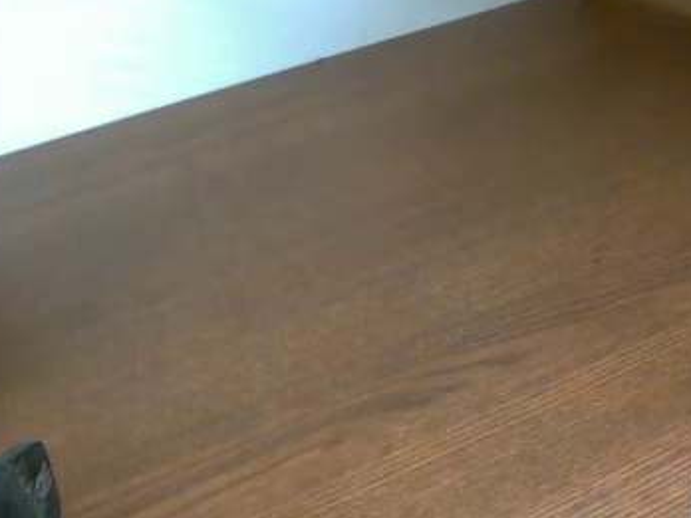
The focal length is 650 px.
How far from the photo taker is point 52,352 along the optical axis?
36.7cm

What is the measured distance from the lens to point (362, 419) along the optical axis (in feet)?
0.976

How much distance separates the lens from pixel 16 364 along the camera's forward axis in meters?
0.365

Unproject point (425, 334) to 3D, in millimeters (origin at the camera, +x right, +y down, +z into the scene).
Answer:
(42, 39, 331)

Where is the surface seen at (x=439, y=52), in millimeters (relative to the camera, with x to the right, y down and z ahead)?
(92, -199, 612)

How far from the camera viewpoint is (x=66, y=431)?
0.322 metres

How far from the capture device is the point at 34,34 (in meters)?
0.535

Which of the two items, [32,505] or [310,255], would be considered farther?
[310,255]

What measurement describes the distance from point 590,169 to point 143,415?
313mm

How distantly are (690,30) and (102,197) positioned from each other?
0.532 m

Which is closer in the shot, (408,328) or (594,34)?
(408,328)

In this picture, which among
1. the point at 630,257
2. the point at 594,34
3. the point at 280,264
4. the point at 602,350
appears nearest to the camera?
the point at 602,350

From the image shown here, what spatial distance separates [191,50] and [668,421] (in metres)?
0.497

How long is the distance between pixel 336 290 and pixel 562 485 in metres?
0.162

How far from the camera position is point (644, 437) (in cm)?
26.6

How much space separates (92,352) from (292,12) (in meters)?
0.384

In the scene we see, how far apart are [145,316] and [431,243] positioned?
0.173m

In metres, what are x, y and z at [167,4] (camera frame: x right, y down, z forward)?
(-0.153, -0.221, 0.559)

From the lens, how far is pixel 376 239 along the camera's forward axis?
40.1cm

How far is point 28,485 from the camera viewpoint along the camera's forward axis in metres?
0.091

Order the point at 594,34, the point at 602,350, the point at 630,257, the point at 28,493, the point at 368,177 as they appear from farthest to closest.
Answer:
1. the point at 594,34
2. the point at 368,177
3. the point at 630,257
4. the point at 602,350
5. the point at 28,493

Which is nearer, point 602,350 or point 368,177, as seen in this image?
point 602,350

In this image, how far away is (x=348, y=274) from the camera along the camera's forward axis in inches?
14.87
